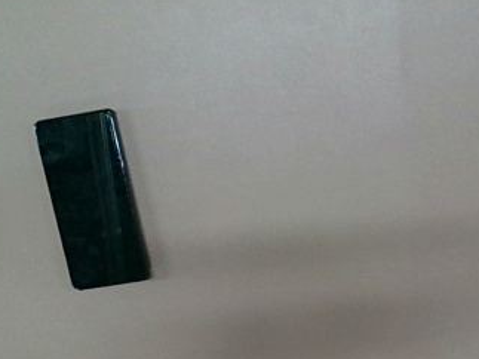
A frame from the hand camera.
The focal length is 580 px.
The slim black phone measures 2.9 in across.
From one end to the other, the slim black phone is roughly 6.1 in.
The slim black phone lies at roughly 19.7 in from the camera.
